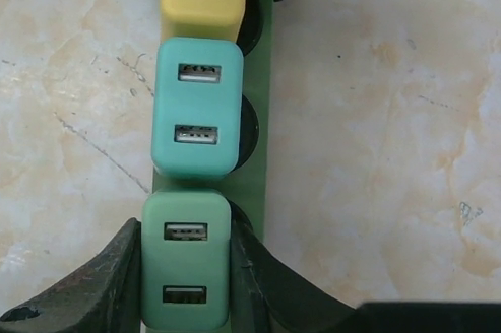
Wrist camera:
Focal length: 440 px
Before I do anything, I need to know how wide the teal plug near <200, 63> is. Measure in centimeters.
2.5 centimeters

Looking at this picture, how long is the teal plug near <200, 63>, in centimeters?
4.0 centimeters

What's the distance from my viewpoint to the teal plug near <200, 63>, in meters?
0.126 meters

